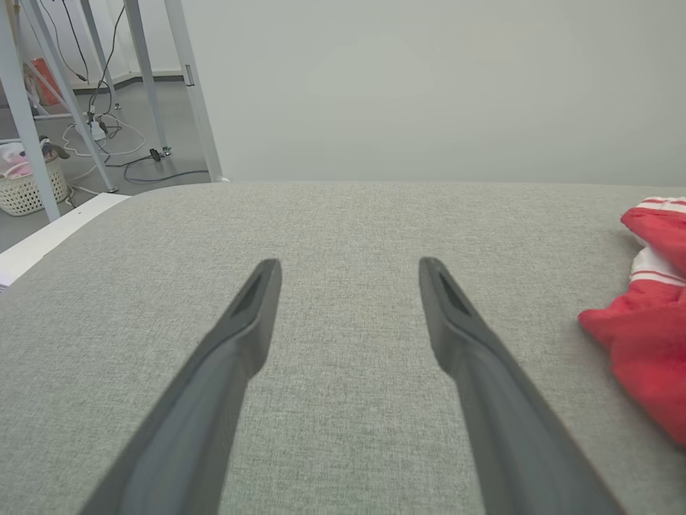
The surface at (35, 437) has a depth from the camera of 18.3 cm.
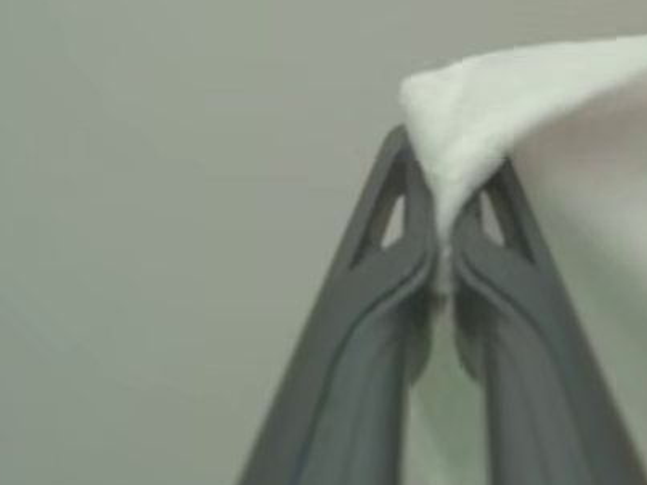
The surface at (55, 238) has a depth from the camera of 37.3 cm.
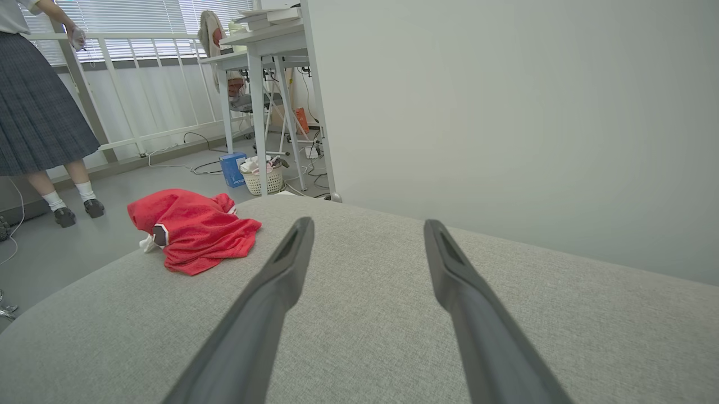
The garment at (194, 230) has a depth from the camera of 36.5 cm.
